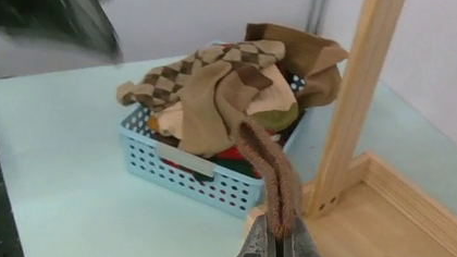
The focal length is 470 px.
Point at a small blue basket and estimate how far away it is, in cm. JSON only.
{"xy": [232, 191], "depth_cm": 59.3}
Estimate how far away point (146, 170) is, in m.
0.630
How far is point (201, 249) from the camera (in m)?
0.578
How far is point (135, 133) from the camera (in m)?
0.586
